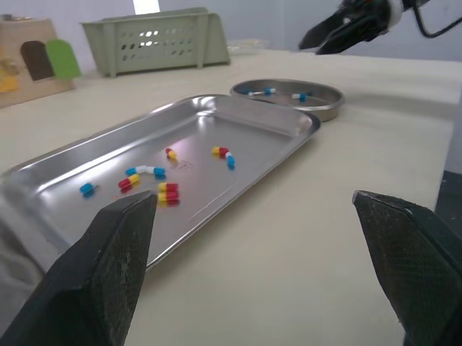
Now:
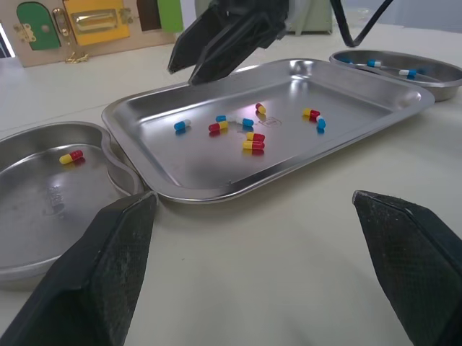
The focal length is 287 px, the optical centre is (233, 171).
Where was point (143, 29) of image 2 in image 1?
[34, 79]
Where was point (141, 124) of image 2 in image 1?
[41, 193]
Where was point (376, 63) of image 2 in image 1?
[272, 90]
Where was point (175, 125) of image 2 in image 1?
[81, 188]
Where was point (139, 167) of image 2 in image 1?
[38, 254]
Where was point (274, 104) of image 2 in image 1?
[184, 146]
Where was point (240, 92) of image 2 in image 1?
[149, 138]
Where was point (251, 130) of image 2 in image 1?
[164, 178]
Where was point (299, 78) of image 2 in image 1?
[205, 114]
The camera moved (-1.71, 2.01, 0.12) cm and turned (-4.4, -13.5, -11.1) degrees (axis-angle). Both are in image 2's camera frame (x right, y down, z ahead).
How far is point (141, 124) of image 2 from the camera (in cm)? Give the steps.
Same point in image 1: (41, 193)
Lens distortion: small
With the camera's turn undone = (41, 193) rotated by (4.4, 13.5, 11.1) degrees = (128, 143)
Shift in y = 143 − 124 = 19 px
Pixels from centre = 143 − 171 = -28 px
Depth = (focal length × move down − pixels from centre × move ahead) ÷ shift = (287 × 2.01 − (-28) × 0.12) ÷ 19 = (576.87 − (-3.36)) ÷ 19 = 580.23 ÷ 19 = 30.5 cm
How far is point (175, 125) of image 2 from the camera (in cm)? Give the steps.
Same point in image 1: (81, 188)
Lens distortion: small
With the camera's turn undone = (81, 188) rotated by (4.4, 13.5, 11.1) degrees = (160, 145)
Shift in y = 145 − 125 = 20 px
Pixels from centre = 145 − 171 = -26 px
Depth = (focal length × move down − pixels from centre × move ahead) ÷ shift = (287 × 2.01 − (-26) × 0.12) ÷ 20 = (576.87 − (-3.12)) ÷ 20 = 579.99 ÷ 20 = 29.0 cm
